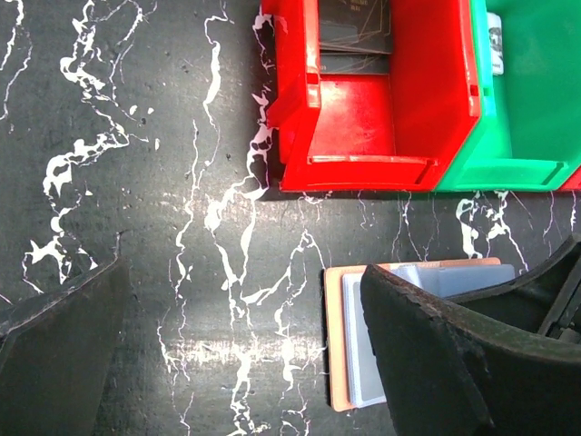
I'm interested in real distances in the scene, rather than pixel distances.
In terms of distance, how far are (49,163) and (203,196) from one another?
0.103m

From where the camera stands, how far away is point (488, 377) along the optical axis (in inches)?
2.92

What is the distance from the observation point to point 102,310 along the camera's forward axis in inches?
4.61

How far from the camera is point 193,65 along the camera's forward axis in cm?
28.0

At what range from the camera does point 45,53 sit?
244mm

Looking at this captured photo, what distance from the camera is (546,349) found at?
0.243ft

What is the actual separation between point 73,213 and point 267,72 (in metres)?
0.174

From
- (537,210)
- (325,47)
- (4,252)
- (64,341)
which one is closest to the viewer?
(64,341)

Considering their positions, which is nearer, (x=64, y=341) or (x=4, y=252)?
(x=64, y=341)

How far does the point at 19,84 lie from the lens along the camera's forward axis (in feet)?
0.777

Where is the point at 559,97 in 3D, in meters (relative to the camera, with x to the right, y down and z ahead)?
(0.212, -0.095, 0.333)

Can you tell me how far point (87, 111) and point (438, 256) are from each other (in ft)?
0.958

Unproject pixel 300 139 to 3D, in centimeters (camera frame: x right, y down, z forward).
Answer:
(0.6, -4.7, 23.8)

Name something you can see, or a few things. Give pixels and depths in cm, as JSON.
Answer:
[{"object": "green bin", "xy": [551, 136], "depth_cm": 34.0}]

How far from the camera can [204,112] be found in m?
0.279

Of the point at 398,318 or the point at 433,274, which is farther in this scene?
the point at 433,274

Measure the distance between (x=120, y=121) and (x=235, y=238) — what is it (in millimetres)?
113

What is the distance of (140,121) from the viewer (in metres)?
0.262
